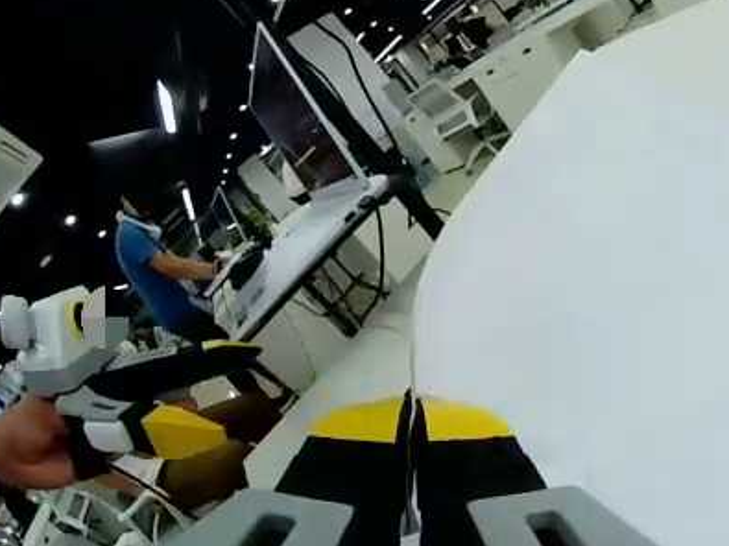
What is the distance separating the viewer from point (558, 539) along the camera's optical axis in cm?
4.8

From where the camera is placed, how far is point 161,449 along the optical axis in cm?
18.5

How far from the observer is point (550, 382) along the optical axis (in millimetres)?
219

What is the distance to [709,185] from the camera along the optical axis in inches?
8.21

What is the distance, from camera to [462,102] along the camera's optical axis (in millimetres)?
2812

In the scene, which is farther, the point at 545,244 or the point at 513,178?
the point at 513,178

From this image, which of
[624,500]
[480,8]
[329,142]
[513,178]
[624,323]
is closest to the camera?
[624,500]

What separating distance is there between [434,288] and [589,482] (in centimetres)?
31.8

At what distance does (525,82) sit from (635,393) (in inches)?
103.93

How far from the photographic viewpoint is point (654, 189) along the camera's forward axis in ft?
0.872

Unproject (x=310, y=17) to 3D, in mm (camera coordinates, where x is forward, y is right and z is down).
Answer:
(4298, -787, -3311)

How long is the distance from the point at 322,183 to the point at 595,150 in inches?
15.86

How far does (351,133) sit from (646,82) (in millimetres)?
477

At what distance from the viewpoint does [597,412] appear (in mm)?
176

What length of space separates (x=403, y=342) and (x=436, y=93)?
9.860 feet

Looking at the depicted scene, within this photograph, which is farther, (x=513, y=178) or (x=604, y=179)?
(x=513, y=178)

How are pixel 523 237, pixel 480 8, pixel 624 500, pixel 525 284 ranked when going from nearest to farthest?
pixel 624 500
pixel 525 284
pixel 523 237
pixel 480 8

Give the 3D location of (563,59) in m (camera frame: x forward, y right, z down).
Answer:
(1.964, 1.248, -1.337)

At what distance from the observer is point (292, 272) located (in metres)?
0.458

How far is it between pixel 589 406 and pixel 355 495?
172 millimetres

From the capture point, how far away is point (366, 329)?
50.5 cm

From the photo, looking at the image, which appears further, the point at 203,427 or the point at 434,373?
the point at 434,373

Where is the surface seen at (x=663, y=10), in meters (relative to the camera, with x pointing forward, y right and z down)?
(1.245, 1.565, -1.365)
